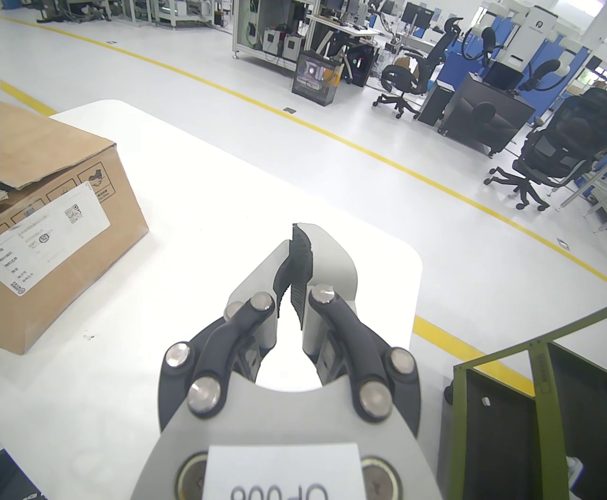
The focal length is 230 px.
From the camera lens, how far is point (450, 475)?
2.148 ft

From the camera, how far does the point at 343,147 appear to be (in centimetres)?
206.0

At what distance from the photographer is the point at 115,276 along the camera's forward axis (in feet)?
1.104

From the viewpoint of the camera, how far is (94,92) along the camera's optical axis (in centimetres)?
183.2

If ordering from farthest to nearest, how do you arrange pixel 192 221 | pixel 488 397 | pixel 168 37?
1. pixel 168 37
2. pixel 488 397
3. pixel 192 221

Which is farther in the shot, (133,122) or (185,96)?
(185,96)

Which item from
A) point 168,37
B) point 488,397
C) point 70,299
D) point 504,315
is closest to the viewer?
point 70,299

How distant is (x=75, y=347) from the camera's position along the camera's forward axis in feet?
0.881

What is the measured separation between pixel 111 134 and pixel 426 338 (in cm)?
140.7

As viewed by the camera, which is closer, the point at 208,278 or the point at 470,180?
the point at 208,278

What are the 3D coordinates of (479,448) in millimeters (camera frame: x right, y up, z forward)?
(617, -696, 681)

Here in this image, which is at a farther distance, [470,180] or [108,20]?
[108,20]

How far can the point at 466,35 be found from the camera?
2.476 meters

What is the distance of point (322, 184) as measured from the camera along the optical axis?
5.416 feet

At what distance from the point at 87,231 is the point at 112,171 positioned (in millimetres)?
85

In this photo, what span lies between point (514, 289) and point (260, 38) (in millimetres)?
3931

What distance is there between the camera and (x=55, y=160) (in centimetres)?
23.4

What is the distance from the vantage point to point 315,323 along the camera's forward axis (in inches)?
3.36

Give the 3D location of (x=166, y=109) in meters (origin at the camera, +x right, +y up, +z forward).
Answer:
(-1.098, 1.123, 1.862)

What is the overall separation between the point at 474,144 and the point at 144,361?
4121mm

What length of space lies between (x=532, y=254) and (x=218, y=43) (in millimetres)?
4860

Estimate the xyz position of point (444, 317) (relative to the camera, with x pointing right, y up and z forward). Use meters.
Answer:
(0.777, -0.398, 1.160)

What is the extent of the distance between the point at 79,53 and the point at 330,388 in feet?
13.536
